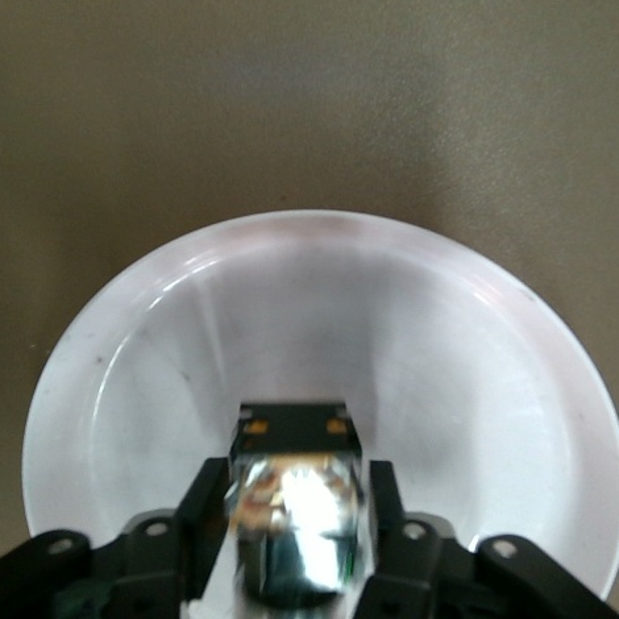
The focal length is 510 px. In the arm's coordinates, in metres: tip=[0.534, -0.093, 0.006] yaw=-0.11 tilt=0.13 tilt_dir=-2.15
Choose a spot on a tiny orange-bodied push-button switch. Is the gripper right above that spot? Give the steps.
Tiny orange-bodied push-button switch: at (295, 494)
Spot straight below the gripper: (301, 490)
Offset right in the picture ≈ 0.003 m
Offset up in the picture ≈ 0.022 m
Picture right, in the arm's axes = (cos(yaw), sin(yaw)) = (cos(-0.11), sin(-0.11)) = (0.994, -0.110)
Picture up, in the arm's axes = (-sin(yaw), cos(yaw)) = (0.110, 0.994)
Move = offset right × picture right + offset up × picture up = 0.003 × (0.994, -0.110) + 0.022 × (0.110, 0.994) = (0.005, 0.022) m
New position = tip + move = (0.534, -0.093) + (0.005, 0.022) = (0.539, -0.071) m
Distance to move = √(0.005² + 0.022²) = 0.023 m
Lined up (within 0.02 m)? 0.023 ≥ 0.02, so no
